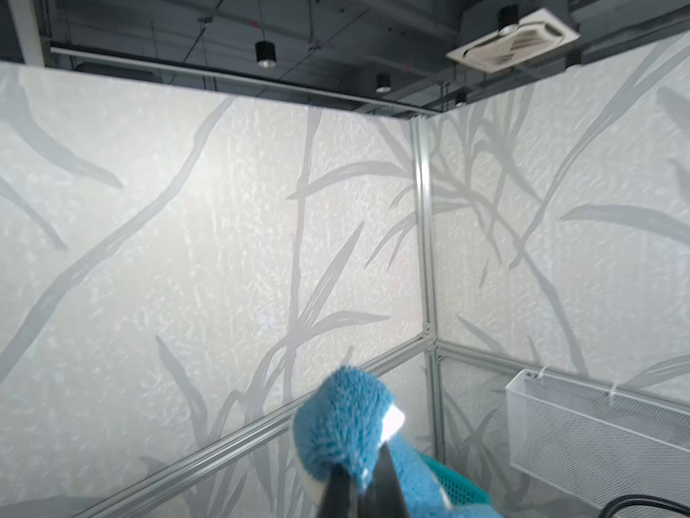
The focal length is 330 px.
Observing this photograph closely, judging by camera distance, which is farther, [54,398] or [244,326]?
[244,326]

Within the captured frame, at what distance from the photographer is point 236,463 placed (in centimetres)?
60.9

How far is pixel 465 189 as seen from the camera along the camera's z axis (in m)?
0.796

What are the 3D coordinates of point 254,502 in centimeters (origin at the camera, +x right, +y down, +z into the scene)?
(-17.1, 43.8, 63.4)

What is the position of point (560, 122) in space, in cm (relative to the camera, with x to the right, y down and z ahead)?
(42.0, -24.7, 62.0)

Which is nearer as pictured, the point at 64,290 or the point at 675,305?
the point at 64,290

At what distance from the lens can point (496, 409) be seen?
0.818 m

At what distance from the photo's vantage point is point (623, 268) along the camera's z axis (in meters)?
0.575

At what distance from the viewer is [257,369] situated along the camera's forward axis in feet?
2.059

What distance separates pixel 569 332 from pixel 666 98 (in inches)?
16.54

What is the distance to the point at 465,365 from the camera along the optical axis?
0.871 meters

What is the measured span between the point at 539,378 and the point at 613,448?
6.33 inches

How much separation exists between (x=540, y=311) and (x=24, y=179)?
2.924ft

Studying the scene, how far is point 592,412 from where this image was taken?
24.27 inches

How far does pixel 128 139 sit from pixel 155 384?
0.341m

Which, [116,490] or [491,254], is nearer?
[116,490]

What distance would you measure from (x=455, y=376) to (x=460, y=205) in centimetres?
44.5

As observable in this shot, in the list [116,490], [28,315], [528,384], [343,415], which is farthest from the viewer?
[528,384]

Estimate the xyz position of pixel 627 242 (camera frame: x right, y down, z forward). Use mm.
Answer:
(514, -28, 565)

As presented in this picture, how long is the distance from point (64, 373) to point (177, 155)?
32.1 centimetres

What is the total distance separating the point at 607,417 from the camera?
59.9 cm

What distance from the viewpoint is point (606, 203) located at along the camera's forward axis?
58.1cm

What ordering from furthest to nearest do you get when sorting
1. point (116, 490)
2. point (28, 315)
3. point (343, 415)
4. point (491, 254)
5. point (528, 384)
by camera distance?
1. point (491, 254)
2. point (528, 384)
3. point (116, 490)
4. point (28, 315)
5. point (343, 415)
